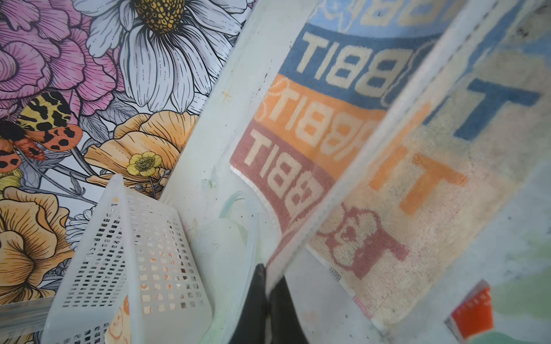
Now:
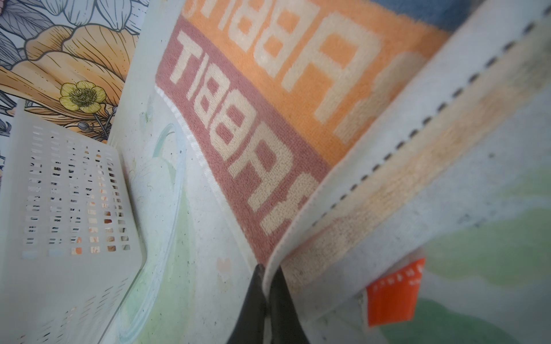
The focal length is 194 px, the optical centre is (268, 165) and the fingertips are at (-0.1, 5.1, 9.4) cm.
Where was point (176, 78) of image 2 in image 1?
[249, 161]
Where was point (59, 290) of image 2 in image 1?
out of view
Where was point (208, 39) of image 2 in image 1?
[277, 135]
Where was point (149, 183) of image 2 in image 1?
[215, 241]
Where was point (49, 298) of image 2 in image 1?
out of view
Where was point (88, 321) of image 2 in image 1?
out of view
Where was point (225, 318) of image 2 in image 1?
out of view
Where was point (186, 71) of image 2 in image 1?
[258, 156]
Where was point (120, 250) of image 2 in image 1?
[196, 306]
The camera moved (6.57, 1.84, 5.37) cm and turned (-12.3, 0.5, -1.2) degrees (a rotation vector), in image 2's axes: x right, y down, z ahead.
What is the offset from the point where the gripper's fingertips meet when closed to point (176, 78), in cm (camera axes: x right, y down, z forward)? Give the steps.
In image 1: (249, 161)
Lens distortion: small
With the camera's turn undone = (249, 161) rotated by (12.3, -0.5, 1.2) degrees = (247, 118)
Parallax in x = 247 - 176 = 71 px
Pixels from centre = 247 - 268 = -21 px
Depth = (focal length · move right - pixels from centre · move ahead) / parallax = (194 · 6.57 - (-21) · 5.37) / 71 = (1274.58 - (-112.77)) / 71 = 1387.35 / 71 = 19.5 cm
Right of the camera ≈ -9.2 cm
Down from the camera ≈ -8.1 cm
Offset = (right, down, depth) - fingertips = (-9.2, -8.1, 19.5) - (-0.1, 5.1, 9.4) = (-9.1, -13.2, 10.1) cm
Between the fingers? no
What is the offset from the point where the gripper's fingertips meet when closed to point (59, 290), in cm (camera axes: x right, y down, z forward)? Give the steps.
In image 1: out of view, so can't triangulate
Depth by eye ≈ 14.8 cm
Right of the camera ≈ -16.0 cm
Down from the camera ≈ 9.0 cm
Offset = (right, down, depth) - fingertips = (-16.0, 9.0, 14.8) - (-0.1, 5.1, 9.4) = (-15.9, 3.9, 5.4) cm
Between the fingers? no
